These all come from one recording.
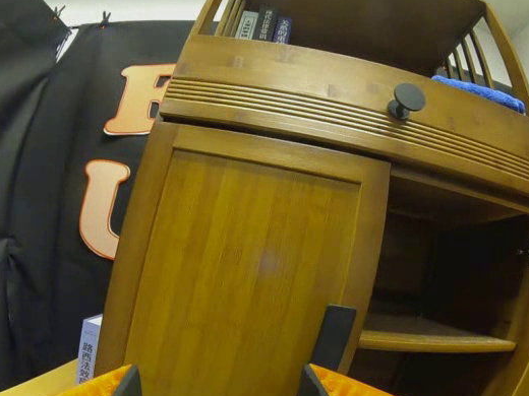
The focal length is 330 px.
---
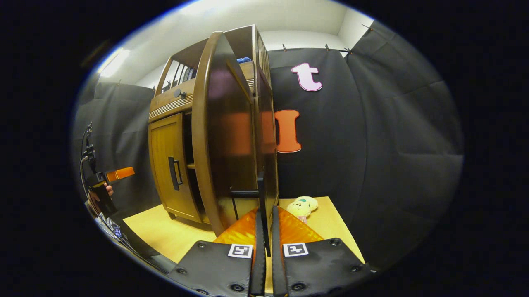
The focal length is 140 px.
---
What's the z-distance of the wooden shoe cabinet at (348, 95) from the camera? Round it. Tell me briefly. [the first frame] Approximately 38cm.
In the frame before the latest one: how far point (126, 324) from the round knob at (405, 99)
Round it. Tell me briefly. Roughly 42cm in a straight line.
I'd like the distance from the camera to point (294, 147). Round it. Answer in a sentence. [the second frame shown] The camera is 89cm from point (294, 147).
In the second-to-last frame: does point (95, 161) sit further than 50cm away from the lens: Yep
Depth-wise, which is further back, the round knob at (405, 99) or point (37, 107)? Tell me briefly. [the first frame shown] Farther: point (37, 107)
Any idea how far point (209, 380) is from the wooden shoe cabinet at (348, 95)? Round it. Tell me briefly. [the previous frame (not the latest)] Best guess: 41cm.
